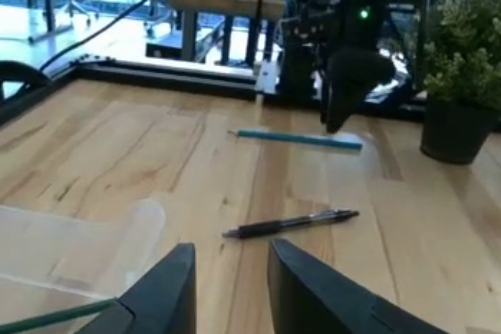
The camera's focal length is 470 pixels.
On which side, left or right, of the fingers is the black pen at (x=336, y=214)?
Right

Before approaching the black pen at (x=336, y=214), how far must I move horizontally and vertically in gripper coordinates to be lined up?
Right: 5.2 in, down: 5.0 in

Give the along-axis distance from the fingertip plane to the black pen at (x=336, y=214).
12.2 in

